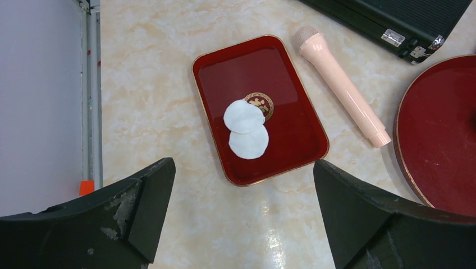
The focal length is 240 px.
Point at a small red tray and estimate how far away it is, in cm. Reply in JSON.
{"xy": [247, 72], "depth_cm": 43.0}
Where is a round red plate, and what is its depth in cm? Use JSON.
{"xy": [435, 120], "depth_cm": 38.9}
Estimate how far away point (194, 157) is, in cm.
39.3
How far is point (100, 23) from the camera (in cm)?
49.0
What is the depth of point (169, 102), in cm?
42.3
